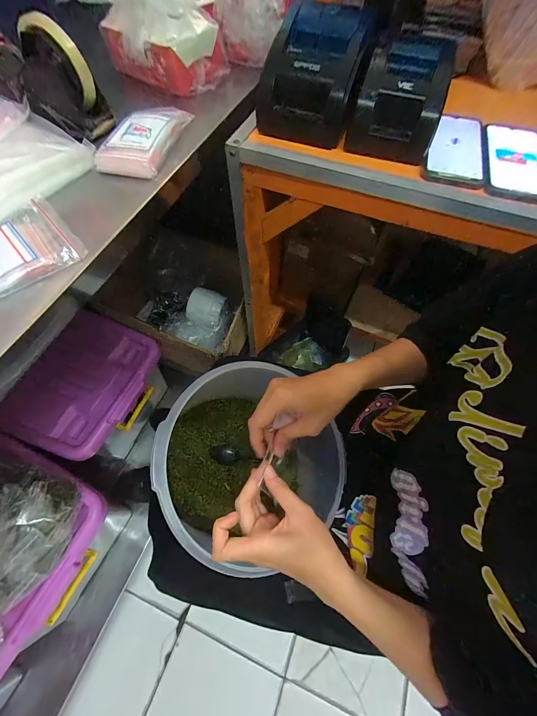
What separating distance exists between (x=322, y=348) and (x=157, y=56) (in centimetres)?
76.4

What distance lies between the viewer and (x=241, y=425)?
53.8 centimetres

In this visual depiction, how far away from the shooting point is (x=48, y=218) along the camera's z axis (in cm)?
32.7

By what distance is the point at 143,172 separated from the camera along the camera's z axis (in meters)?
0.37

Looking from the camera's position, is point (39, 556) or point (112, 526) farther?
point (112, 526)

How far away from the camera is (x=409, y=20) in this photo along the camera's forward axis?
0.53m

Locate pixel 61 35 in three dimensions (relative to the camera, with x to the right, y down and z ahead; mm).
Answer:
(-258, -401, 364)

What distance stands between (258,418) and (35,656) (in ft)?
3.12

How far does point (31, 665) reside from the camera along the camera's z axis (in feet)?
2.32

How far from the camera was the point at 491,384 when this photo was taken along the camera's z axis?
26.3 centimetres

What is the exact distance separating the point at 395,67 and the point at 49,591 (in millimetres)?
1034

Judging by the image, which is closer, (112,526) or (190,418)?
(190,418)

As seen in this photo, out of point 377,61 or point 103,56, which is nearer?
point 377,61

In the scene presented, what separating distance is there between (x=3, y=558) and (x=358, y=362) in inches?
26.41

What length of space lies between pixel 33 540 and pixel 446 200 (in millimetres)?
856

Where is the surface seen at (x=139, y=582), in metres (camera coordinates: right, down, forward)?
(-0.387, 0.675, 0.878)

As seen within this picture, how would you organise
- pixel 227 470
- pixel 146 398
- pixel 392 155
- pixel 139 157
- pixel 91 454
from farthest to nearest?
1. pixel 146 398
2. pixel 91 454
3. pixel 227 470
4. pixel 392 155
5. pixel 139 157

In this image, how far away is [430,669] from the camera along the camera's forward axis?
10.35 inches

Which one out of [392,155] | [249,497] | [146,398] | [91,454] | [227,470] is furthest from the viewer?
[146,398]

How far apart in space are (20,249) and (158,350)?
0.56 m

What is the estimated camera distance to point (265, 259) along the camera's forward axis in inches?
24.29

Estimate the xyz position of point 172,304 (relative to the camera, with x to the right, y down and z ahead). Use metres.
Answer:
(-0.343, -0.192, 1.045)

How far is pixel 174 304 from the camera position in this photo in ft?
3.44
